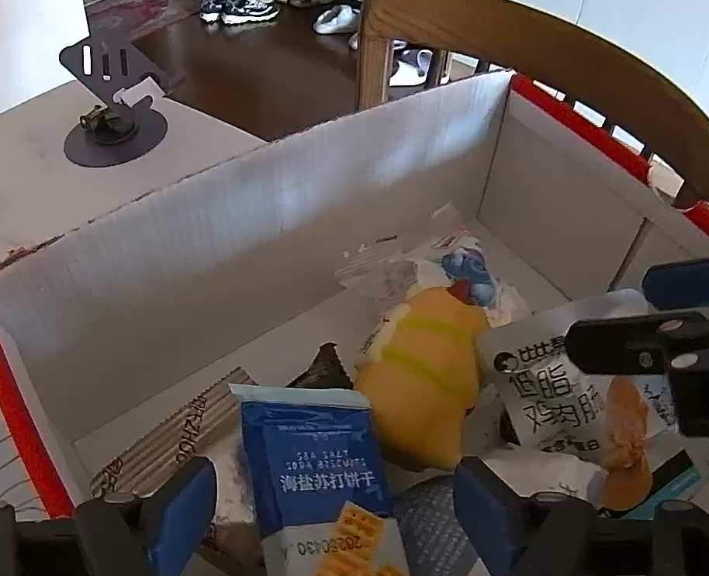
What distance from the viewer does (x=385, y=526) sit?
6.38 inches

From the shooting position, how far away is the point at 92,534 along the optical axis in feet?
0.26

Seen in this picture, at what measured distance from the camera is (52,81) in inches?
41.29

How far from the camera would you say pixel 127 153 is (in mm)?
394

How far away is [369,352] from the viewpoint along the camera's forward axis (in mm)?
219

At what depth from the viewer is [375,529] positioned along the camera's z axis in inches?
6.31

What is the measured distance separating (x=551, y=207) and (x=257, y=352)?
6.82 inches

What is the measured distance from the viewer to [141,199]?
19.6 centimetres

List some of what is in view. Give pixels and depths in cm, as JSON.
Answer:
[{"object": "white cardboard box", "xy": [264, 217], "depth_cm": 24.2}, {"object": "blue soda-biscuit packet", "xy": [323, 488], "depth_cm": 16.3}, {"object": "grey chicken-breast pouch", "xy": [575, 403], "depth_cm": 20.4}, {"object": "yellow plush toy", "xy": [423, 384], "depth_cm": 20.5}, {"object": "dark phone stand", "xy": [113, 105], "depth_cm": 35.4}]

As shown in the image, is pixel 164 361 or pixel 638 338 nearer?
pixel 638 338

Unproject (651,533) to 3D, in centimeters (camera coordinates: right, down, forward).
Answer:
(4.8, 3.8, 7.8)

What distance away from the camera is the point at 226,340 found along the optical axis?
10.65 inches

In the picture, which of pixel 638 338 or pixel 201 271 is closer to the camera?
pixel 638 338

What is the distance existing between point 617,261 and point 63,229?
1.075ft

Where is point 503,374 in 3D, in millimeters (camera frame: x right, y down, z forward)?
(56, 32, 213)

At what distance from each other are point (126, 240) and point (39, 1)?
1052 mm

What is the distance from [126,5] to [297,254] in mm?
2669

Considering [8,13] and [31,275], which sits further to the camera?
[8,13]
